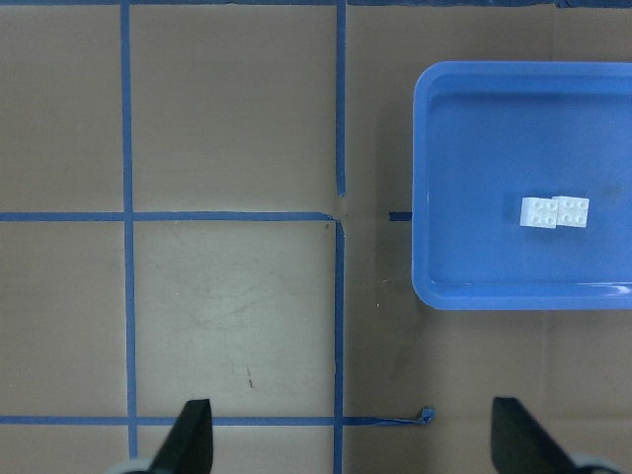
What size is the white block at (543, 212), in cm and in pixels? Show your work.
Actual span ≈ 3.7 cm
Edge pixels: (522, 211), (557, 214)
Span in pixels = √((557 - 522)² + (214 - 211)²) = 35 px
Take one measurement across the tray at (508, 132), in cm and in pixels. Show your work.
Actual span ≈ 26.0 cm
Edge pixels: (521, 62), (521, 308)
Span in pixels = 308 - 62 = 246 px
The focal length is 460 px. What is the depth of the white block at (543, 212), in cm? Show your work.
Distance from the camera = focal length × actual span / span in pixels = 460 × 3.7 / 35 = 48.6 cm
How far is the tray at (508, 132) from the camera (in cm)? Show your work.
Distance from the camera = focal length × actual span / span in pixels = 460 × 26.0 / 246 = 48.6 cm
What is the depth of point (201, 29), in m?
0.506
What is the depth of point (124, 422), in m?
0.531
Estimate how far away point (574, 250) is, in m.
0.522
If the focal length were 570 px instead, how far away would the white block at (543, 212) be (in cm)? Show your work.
Distance from the camera = focal length × actual span / span in pixels = 570 × 3.7 / 35 = 60.3 cm
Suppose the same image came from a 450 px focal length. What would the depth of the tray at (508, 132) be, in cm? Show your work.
Distance from the camera = focal length × actual span / span in pixels = 450 × 26.0 / 246 = 47.6 cm
